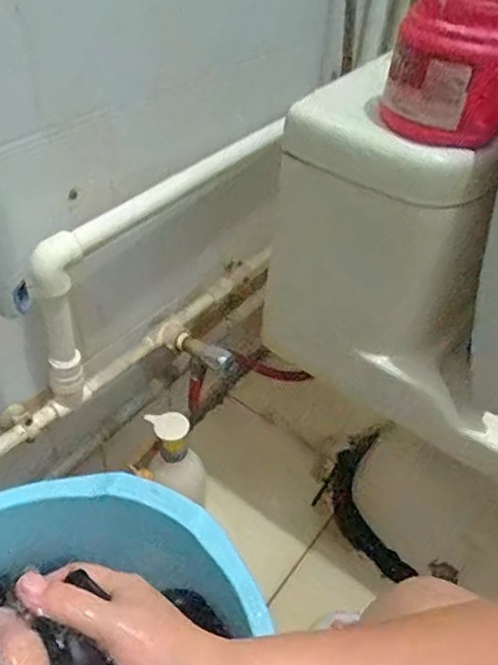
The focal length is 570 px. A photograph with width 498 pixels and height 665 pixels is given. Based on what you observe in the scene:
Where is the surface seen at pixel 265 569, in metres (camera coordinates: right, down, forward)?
(0.026, 0.364, 0.862)

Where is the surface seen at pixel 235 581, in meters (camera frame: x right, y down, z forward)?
(-0.011, 0.213, 0.478)

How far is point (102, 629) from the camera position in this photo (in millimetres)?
300

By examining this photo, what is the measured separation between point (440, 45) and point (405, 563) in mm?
719

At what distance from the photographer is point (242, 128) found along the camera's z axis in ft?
3.48

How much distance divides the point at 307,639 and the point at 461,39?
419mm

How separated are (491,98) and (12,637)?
1.627ft

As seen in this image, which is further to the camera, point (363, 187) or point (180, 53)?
point (180, 53)

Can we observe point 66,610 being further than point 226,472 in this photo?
No

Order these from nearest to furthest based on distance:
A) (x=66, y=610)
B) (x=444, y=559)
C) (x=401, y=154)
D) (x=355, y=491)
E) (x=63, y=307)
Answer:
(x=66, y=610)
(x=401, y=154)
(x=63, y=307)
(x=444, y=559)
(x=355, y=491)

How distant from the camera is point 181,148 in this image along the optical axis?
111.9cm

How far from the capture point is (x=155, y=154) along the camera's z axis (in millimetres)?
1140

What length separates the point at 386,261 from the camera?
56.8 centimetres

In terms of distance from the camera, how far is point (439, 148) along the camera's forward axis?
466 millimetres

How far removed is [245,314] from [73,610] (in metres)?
0.68

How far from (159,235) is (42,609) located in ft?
1.96

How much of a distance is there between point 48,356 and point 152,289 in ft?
0.90

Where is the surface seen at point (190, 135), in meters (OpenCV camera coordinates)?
(-0.111, -0.371, 1.097)

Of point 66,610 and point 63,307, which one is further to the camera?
point 63,307

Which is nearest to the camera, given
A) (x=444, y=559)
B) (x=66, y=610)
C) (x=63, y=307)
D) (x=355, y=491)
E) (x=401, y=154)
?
(x=66, y=610)

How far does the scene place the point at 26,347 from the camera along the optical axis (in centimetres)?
62.4

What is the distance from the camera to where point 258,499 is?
37.27 inches

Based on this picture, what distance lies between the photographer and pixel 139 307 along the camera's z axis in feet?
2.90
